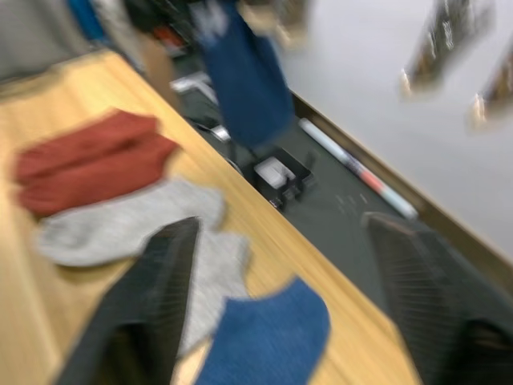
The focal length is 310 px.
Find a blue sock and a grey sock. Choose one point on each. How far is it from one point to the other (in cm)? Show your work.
Blue sock: at (269, 340), depth ≈ 27.9 cm
Grey sock: at (106, 232), depth ≈ 35.1 cm
Offset across the image ≈ 20.1 cm
Depth offset = 35.1 - 27.9 = 7.2 cm
Distance = sqrt(offset across the image^2 + depth offset^2) = sqrt(20.1^2 + 7.2^2) = 21.4 cm
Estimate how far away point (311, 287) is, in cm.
31.7
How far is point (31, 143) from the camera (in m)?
0.47
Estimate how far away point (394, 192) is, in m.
1.19
